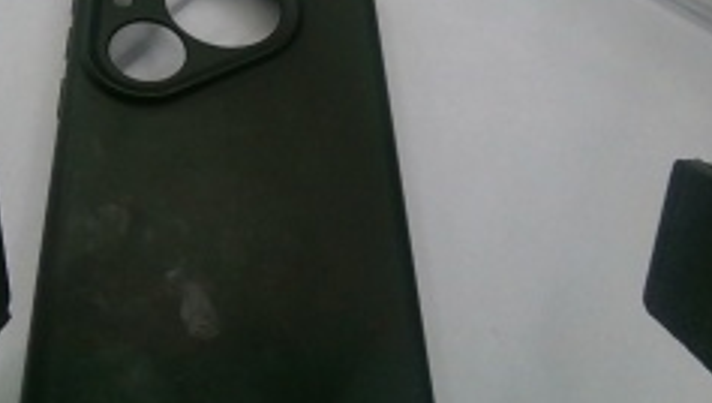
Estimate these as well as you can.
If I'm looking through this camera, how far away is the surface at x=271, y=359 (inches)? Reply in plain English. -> Roughly 4.9 inches.
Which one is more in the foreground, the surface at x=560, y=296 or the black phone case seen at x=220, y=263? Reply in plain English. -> Closer: the black phone case seen at x=220, y=263
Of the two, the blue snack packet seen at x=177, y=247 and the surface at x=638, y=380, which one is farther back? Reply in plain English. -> I don't see any blue snack packet in this image.
